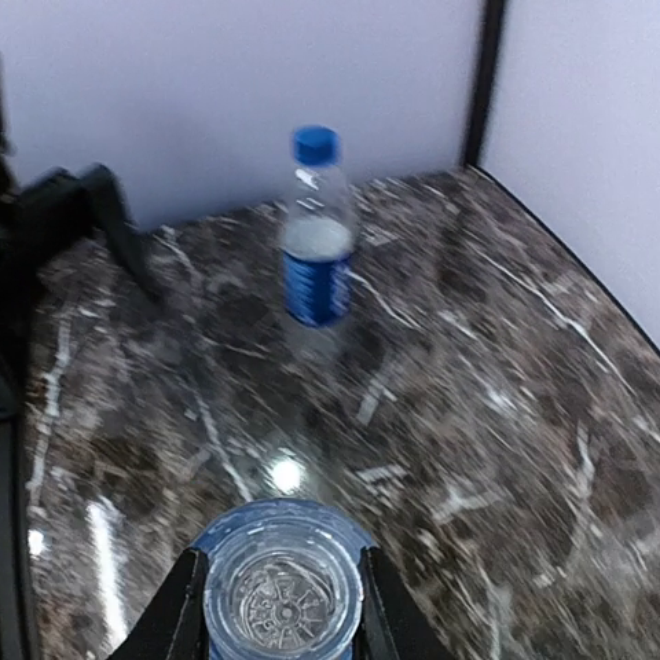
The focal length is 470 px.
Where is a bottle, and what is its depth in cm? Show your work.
Location: (319, 230)
Opposite edges: (280, 239), (353, 246)
Size in pixels = sqrt((353 - 280)^2 + (246 - 239)^2) = 73 px
Real size ≈ 5.6 cm
Depth = focal length * real size / size in pixels = 470 * 5.6 / 73 = 36.1 cm
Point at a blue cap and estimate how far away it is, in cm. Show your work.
Location: (314, 140)
Opposite edges: (293, 145), (337, 145)
Size in pixels = 337 - 293 = 44 px
Real size ≈ 3.0 cm
Depth = focal length * real size / size in pixels = 470 * 3.0 / 44 = 32.0 cm
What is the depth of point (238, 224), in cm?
62.4
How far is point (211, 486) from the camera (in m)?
0.386
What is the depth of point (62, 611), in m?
0.310
